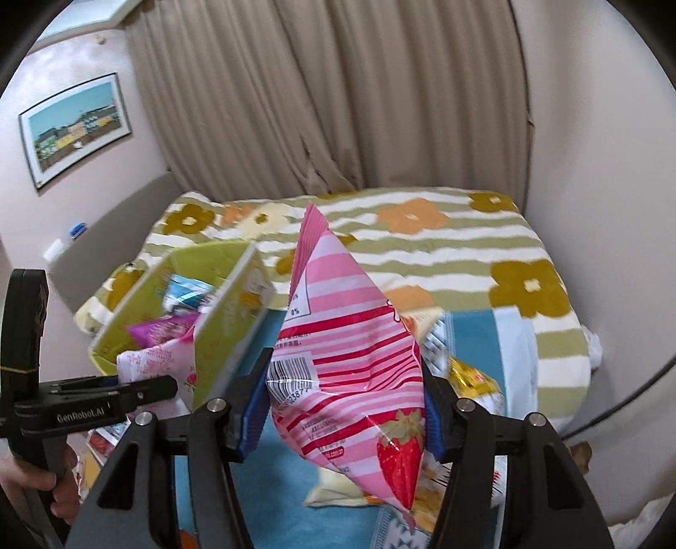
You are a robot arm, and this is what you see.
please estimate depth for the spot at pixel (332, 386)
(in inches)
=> 3.4in
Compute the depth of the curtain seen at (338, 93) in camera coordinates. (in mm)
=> 966mm
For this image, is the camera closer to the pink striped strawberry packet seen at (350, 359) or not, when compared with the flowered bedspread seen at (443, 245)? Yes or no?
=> yes
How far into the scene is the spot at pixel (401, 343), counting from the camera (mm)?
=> 93mm
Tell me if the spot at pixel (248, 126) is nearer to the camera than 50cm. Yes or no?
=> no
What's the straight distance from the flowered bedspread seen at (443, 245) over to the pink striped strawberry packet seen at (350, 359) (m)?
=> 0.818m
